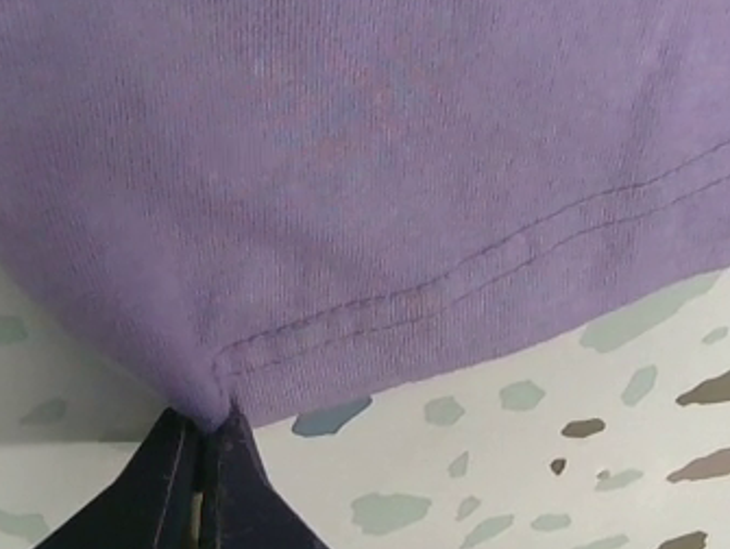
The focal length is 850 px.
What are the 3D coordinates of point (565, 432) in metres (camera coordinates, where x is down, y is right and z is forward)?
(0.033, 0.042, 0.186)

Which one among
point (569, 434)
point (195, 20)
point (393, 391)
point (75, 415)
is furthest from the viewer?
point (569, 434)

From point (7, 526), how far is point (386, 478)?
0.248 feet

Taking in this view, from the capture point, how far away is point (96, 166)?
4.33 inches

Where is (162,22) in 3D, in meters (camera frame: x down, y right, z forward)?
(-0.031, -0.025, 0.101)

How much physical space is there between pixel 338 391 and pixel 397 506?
46 mm

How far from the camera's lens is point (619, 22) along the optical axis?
0.122 metres

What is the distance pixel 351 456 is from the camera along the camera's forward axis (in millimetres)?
168

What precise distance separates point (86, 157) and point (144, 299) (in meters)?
0.026

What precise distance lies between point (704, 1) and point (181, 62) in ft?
0.240

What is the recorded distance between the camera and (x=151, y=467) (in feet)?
0.353

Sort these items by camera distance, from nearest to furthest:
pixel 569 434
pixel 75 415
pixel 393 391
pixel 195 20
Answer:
pixel 195 20
pixel 75 415
pixel 393 391
pixel 569 434

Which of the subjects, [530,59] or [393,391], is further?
[393,391]

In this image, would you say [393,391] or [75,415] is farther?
[393,391]

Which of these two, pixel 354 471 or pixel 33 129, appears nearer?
pixel 33 129

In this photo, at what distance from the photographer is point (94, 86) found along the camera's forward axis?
0.337 feet

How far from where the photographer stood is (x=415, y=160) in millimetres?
126

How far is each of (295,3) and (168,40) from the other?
0.016m

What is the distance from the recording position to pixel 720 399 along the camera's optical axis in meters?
0.196

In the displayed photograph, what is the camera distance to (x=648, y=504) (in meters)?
0.218

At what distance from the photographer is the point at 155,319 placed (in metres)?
0.129

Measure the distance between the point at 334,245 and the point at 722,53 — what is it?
2.48 inches

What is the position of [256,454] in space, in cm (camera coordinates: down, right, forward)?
(2.5, -1.5, 11.6)
